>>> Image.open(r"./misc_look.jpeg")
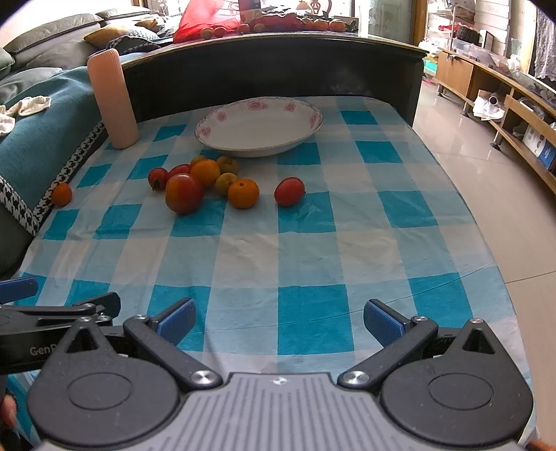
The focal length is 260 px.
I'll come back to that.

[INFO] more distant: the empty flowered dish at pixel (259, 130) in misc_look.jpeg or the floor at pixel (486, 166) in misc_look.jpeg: the floor
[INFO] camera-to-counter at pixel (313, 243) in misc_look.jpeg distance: 9 in
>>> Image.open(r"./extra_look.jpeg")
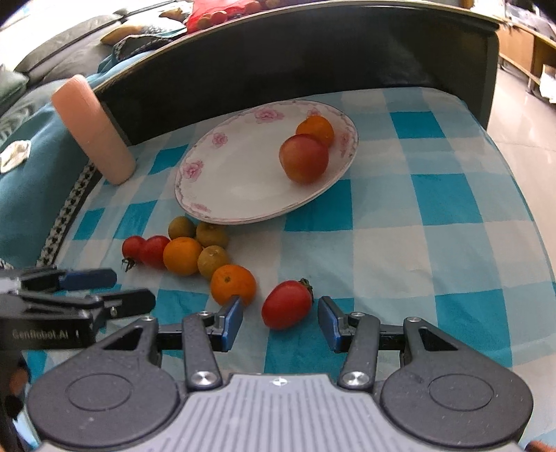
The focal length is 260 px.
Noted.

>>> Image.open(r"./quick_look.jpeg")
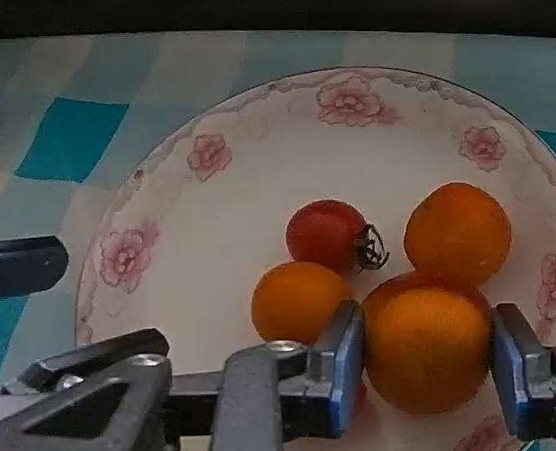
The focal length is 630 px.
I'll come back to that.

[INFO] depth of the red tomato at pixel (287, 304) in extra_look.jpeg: 6 in
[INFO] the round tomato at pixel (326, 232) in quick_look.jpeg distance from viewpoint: 9 in
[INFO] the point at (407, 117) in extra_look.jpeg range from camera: 10 in
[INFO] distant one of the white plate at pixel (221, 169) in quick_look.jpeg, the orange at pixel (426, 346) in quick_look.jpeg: the white plate
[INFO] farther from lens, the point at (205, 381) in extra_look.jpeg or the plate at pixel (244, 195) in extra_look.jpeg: the plate at pixel (244, 195) in extra_look.jpeg
